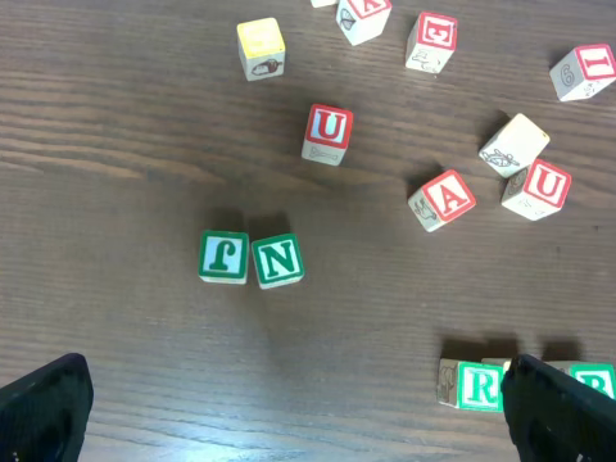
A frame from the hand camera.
Operator: Which way should the wrist shift in the image, right or left, to go from hovering above the red-lettered cube at (442, 199) to hovering above the yellow block at (259, 34)?
Robot: Left
Operator: If the gripper ignored the item closer to the image's top edge, which of the yellow block at (259, 34) or the red-lettered cube at (442, 199) would it pick?
Robot: The red-lettered cube
Operator: To make more packing room between the gripper and the green-lettered cube at (222, 254), which direction should the green-lettered cube at (222, 254) be pushed, as seen from the camera, left or right?
Robot: Left
Operator: If you numbered the yellow block at (259, 34) and the red-lettered cube at (442, 199) from right to left, which would get number 1: the yellow block at (259, 34) or the red-lettered cube at (442, 199)?
Robot: The red-lettered cube
